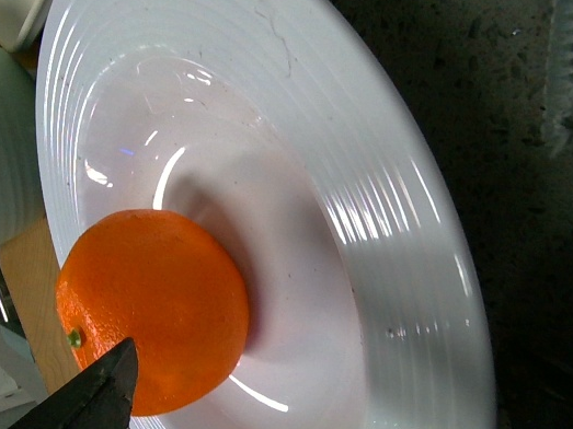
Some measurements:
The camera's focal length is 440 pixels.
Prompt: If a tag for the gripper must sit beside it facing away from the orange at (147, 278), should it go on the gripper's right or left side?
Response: Right.

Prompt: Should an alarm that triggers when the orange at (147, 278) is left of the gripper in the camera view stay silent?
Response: No.

